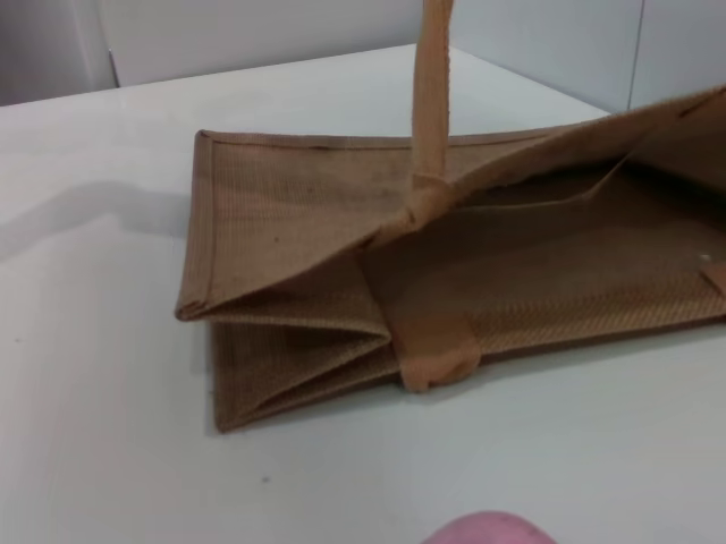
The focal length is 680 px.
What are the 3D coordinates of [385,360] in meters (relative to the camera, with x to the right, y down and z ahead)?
(0.007, 0.041, 0.322)

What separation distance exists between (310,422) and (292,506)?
1.77 inches

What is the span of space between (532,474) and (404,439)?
5.4 centimetres

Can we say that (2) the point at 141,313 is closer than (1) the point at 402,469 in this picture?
No

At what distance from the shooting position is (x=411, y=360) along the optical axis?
321 mm

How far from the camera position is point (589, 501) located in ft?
0.864

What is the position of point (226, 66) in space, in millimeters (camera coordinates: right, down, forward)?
(-164, -237, 787)

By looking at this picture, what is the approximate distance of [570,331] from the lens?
13.23 inches

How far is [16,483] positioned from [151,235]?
21.0 centimetres

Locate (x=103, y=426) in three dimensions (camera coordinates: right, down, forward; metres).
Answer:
(-0.119, 0.068, 0.309)

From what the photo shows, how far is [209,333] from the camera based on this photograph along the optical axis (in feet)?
1.195

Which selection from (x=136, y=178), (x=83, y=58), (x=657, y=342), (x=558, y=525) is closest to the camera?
(x=558, y=525)

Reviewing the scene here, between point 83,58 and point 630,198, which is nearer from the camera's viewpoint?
point 630,198

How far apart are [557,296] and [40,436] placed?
0.839 ft

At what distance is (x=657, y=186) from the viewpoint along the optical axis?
0.454 metres

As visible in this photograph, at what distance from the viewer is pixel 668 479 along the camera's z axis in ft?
0.886

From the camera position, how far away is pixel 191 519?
10.39 inches

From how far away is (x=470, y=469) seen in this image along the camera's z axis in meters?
0.278

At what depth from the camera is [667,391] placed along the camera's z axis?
1.022 ft

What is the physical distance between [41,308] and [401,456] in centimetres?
23.2

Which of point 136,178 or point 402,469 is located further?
point 136,178

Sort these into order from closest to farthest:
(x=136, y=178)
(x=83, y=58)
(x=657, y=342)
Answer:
1. (x=657, y=342)
2. (x=136, y=178)
3. (x=83, y=58)

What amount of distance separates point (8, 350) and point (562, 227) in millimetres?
315
